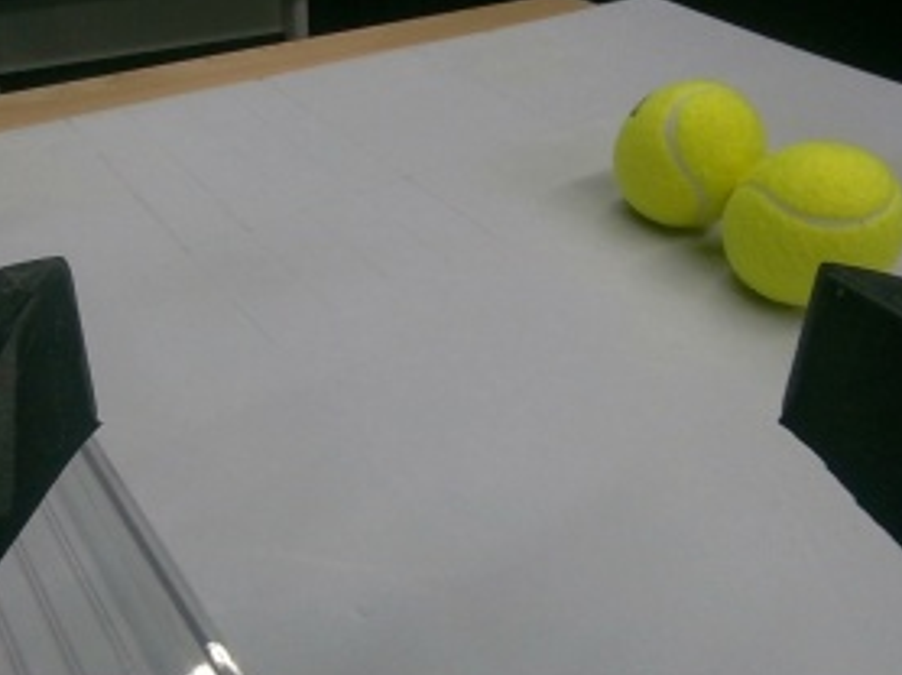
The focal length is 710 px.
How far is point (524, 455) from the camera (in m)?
0.23
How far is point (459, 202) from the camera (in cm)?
34.6
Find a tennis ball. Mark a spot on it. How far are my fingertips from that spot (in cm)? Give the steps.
Where the fingertips would meet: pixel (437, 297), depth: about 10.8 cm
Tennis ball: pixel (689, 141), depth: about 29.9 cm
Ahead = object depth - fingertip depth = 29.9 - 10.8 = 19.1 cm
Right of the fingertips: about 11.6 cm
Down from the fingertips: about -7.5 cm
Distance = sqrt(ahead^2 + right^2 + down^2) = sqrt(19.1^2 + 11.6^2 + (-7.5)^2) = 23.6 cm
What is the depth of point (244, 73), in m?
0.48
